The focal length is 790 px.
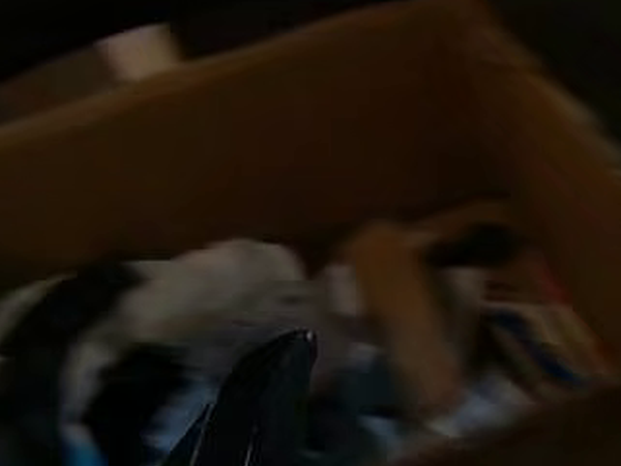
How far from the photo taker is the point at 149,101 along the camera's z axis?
51.0 centimetres

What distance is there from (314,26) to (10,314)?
25.5 cm

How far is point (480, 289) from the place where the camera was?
477 mm

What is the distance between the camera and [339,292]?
0.450 meters

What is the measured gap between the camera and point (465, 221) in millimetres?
582

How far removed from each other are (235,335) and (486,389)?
0.138 metres

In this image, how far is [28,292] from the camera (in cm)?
50.8

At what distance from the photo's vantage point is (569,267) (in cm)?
46.4

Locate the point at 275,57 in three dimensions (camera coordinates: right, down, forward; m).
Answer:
(-0.020, -0.110, 0.501)

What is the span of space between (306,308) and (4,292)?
0.259m

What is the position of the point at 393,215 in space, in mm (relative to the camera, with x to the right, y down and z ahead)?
(63, -13, 587)

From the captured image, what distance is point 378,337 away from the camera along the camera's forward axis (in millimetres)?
422

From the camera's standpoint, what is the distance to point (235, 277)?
46.4cm

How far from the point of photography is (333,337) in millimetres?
407

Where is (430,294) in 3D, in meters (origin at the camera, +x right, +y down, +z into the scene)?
(0.070, 0.036, 0.453)
